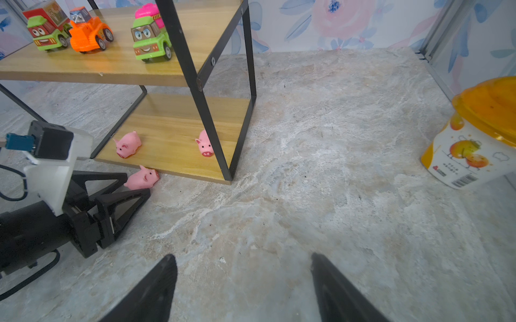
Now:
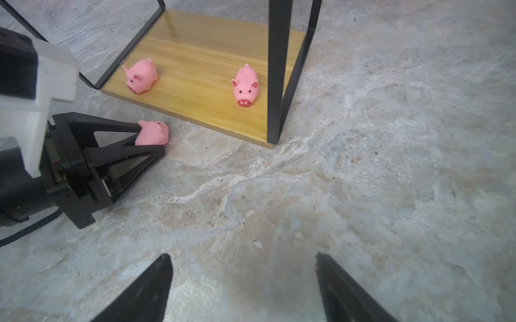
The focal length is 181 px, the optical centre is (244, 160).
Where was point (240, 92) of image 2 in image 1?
[203, 147]
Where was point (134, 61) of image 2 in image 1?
[122, 134]
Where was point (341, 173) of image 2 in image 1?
[282, 194]
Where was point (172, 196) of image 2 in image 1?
[153, 234]
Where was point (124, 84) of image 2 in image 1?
[114, 152]
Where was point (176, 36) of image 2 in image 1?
[155, 112]
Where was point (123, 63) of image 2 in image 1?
[113, 136]
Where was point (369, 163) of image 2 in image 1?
[301, 184]
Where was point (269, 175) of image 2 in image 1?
[229, 204]
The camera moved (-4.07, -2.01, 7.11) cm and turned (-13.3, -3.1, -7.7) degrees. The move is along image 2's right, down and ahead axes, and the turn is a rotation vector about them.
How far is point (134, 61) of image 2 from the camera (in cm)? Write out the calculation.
In image 1: (122, 134)
Lens distortion: small, but non-square pixels can throw off triangulation
Depth by eye ~ 29.7 cm
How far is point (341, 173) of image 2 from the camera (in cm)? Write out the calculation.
In image 1: (282, 194)
Lens distortion: small
Corrected for the turn = (282, 194) rotated by (13.3, 3.1, 7.7) degrees = (289, 157)
Parallax in x = 289 - 341 = -52 px
Pixels from centre = 289 - 244 = 45 px
Depth = (focal length * move right - pixels from centre * move ahead) / parallax = (181 * (-4.07) - 45 * 7.11) / (-52) = (-736.67 - 319.95) / (-52) = -1056.62 / (-52) = 20.3 cm
